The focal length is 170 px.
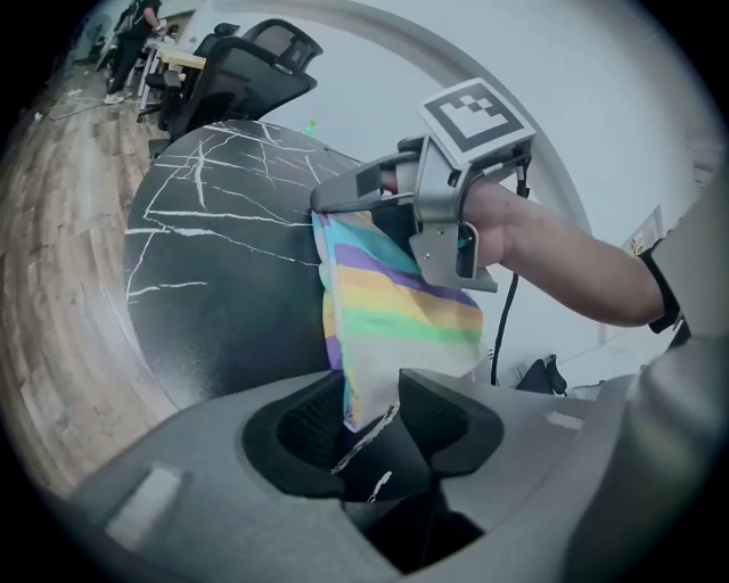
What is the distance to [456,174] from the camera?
89mm

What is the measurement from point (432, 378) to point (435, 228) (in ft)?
0.340

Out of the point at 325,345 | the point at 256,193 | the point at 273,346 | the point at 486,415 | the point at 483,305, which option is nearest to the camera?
the point at 486,415

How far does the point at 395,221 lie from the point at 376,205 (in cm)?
3.6

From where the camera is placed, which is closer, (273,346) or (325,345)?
(273,346)

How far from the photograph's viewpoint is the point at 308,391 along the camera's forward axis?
0.258ft

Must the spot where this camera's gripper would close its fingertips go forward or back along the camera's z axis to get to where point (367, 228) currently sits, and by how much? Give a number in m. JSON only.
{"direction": "forward", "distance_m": 0.060}

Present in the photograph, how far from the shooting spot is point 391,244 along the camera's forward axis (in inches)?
6.86

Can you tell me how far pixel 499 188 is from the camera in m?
0.103

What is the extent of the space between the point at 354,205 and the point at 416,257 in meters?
0.069

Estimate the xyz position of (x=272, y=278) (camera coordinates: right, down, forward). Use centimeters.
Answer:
(-6.8, -0.6, 11.4)

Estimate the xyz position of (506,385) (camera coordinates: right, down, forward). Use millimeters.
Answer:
(1193, 854, 1121)

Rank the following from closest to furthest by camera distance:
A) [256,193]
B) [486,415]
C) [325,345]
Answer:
[486,415], [325,345], [256,193]

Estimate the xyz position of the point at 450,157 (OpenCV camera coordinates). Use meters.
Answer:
(0.051, -0.080, 0.086)

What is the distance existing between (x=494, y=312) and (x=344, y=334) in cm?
130.2

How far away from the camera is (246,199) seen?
0.432 feet

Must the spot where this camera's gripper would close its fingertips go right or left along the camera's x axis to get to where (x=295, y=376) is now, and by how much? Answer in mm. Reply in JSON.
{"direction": "left", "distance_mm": 50}

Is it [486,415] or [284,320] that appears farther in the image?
[284,320]

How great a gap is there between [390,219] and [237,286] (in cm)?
14.4

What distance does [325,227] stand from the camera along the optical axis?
0.501ft

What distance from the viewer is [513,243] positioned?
0.376 feet

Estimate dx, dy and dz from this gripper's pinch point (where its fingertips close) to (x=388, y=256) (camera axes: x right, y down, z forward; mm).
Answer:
(14, -84, 62)

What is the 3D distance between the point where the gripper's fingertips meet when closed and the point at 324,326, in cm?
5.0

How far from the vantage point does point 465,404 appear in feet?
0.191

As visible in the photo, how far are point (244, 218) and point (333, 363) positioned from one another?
0.138 m

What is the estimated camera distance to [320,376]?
0.325ft
